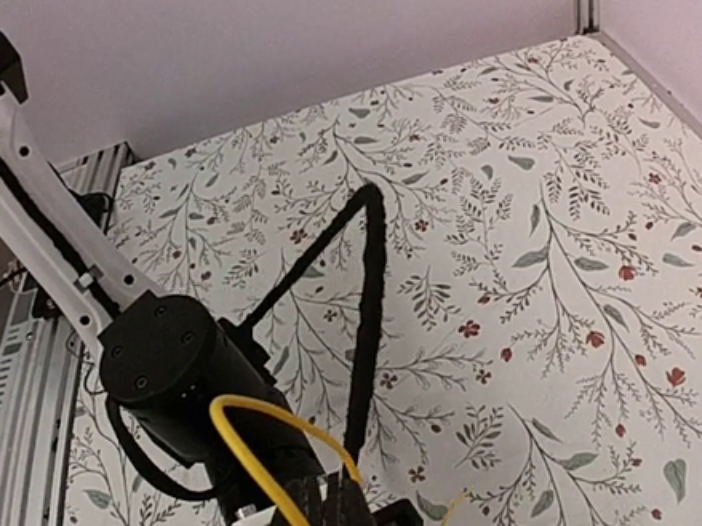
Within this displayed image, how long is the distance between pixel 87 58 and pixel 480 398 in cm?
65.6

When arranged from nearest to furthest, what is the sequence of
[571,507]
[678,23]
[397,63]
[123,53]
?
1. [571,507]
2. [678,23]
3. [123,53]
4. [397,63]

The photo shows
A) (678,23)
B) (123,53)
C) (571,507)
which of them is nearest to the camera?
(571,507)

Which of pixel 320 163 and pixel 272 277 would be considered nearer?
pixel 272 277

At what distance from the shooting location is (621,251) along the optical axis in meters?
0.454

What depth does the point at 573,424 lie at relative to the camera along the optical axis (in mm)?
371

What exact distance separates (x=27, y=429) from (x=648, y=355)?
0.575 metres

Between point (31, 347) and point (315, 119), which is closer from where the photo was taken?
point (31, 347)

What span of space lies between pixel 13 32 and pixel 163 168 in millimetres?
298

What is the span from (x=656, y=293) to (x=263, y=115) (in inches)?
23.17

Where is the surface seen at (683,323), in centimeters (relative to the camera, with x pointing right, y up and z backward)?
(27.5, -5.4, -39.4)

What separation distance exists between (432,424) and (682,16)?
52.0cm

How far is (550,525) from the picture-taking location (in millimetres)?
331

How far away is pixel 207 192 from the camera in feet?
2.106

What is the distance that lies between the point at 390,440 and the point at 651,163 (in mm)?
385

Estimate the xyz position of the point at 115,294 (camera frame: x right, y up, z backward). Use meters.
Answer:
(-0.127, -0.019, -0.278)

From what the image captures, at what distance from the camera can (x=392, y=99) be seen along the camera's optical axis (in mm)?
677

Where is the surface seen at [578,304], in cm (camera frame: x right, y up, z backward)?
(19.1, -3.7, -43.4)

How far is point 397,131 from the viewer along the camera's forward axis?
0.633 meters

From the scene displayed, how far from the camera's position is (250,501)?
232mm

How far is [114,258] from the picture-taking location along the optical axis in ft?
0.918

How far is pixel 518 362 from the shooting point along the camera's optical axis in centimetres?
41.6

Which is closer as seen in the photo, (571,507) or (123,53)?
(571,507)
